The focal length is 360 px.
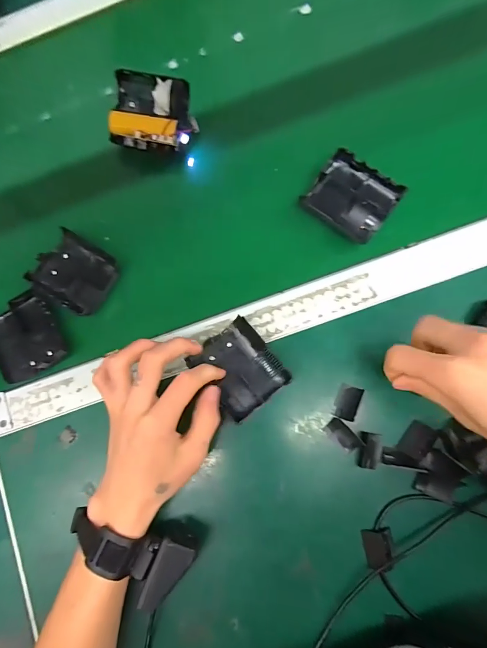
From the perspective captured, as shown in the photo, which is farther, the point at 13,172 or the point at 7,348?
the point at 13,172

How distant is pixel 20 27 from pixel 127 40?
5.08 inches

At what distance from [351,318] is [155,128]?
11.00 inches

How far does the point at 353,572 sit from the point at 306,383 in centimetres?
17.2

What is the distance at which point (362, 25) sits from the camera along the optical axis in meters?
0.457

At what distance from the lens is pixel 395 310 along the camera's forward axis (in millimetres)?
358

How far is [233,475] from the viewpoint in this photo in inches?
13.18

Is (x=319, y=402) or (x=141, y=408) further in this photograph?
(x=319, y=402)

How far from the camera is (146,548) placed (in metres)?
0.278

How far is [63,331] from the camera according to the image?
0.347 m

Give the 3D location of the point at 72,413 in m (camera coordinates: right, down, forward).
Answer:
(-0.174, 0.093, 0.342)

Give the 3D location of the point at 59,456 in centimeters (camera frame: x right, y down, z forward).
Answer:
(-18.4, 13.4, 33.1)

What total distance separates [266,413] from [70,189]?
1.224 ft

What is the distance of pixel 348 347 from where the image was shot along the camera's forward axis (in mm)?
358

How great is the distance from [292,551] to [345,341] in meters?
0.203

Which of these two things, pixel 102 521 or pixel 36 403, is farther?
pixel 36 403

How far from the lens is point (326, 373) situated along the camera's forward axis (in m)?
0.358

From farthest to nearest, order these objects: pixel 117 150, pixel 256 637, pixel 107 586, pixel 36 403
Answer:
pixel 117 150 > pixel 36 403 > pixel 256 637 > pixel 107 586

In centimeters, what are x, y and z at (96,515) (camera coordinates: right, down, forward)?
(-12.2, 16.2, 27.4)

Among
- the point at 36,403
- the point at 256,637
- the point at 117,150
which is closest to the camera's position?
the point at 256,637

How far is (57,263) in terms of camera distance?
0.379 meters

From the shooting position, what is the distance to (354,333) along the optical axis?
1.175ft

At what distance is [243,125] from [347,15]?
18.0 centimetres
